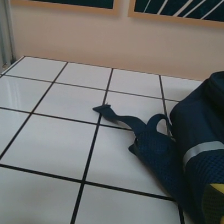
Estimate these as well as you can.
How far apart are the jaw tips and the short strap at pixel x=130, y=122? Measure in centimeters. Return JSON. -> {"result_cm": 20.1}
